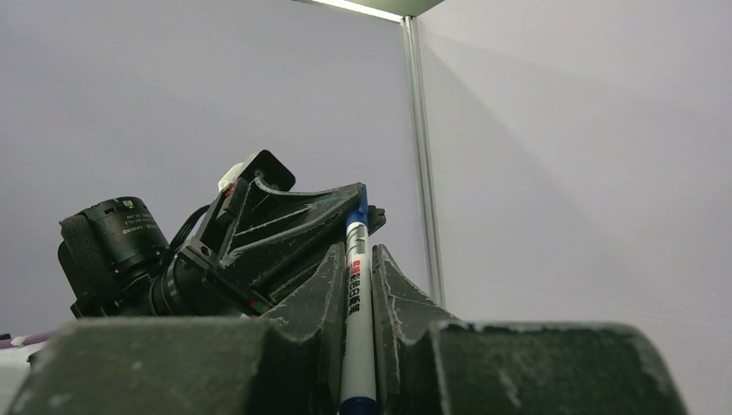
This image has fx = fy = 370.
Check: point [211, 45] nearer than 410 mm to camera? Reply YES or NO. NO
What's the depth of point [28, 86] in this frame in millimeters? 561
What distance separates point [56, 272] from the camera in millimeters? 575
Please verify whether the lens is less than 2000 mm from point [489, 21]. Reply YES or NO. YES
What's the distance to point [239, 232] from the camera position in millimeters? 218
